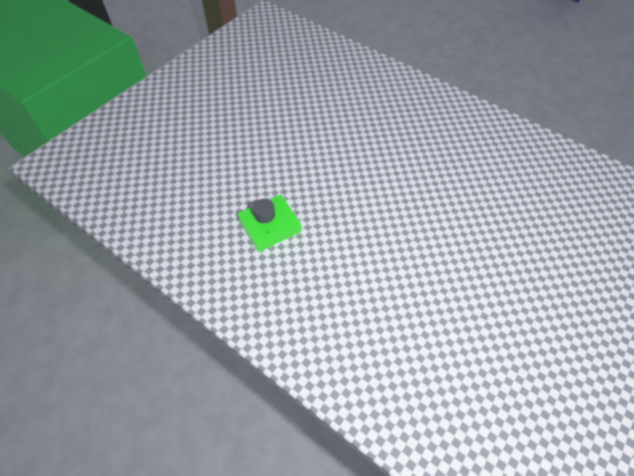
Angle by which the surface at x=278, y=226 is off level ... 1°
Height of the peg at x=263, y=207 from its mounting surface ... 1.8 centimeters
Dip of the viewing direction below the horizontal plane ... 58°
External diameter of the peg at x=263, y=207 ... 3.0 centimeters
